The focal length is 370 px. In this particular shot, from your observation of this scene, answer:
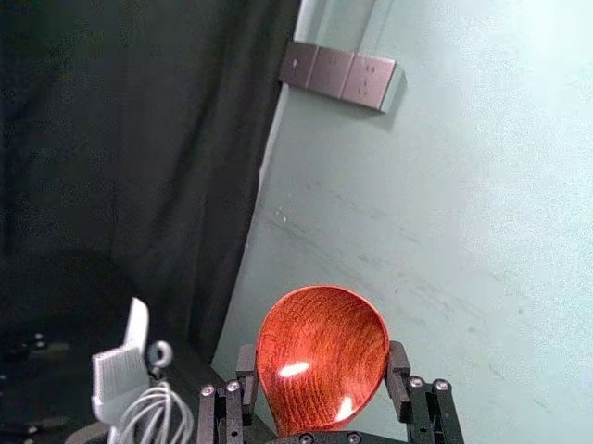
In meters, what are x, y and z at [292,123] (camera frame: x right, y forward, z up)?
(-0.008, 0.841, 0.230)

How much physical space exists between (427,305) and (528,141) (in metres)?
0.324

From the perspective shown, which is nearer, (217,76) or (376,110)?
(376,110)

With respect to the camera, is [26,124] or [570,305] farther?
[26,124]

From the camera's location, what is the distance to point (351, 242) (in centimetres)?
76.3

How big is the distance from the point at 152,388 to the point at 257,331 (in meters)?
0.718

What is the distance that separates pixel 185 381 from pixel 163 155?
0.461 metres

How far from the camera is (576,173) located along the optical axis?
0.528 meters

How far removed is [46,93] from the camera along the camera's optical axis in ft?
2.000

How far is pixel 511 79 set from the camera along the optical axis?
56.9 cm

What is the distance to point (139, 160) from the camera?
2.481ft

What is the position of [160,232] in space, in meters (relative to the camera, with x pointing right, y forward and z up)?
(-0.320, 0.864, -0.023)

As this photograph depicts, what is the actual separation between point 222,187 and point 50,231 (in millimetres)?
363

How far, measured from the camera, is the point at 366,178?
73.5cm

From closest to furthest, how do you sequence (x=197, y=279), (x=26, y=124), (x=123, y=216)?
(x=26, y=124) < (x=123, y=216) < (x=197, y=279)

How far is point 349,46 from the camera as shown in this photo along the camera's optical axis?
0.740 m

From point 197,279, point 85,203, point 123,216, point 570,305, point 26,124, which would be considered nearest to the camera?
point 570,305

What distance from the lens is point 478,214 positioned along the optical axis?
2.009 ft

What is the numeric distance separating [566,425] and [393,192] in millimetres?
456

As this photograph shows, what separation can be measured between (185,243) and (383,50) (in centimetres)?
61.9

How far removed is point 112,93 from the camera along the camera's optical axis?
2.190ft

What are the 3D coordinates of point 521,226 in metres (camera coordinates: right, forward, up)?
(0.357, 0.575, -0.005)

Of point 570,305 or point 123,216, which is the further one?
point 123,216
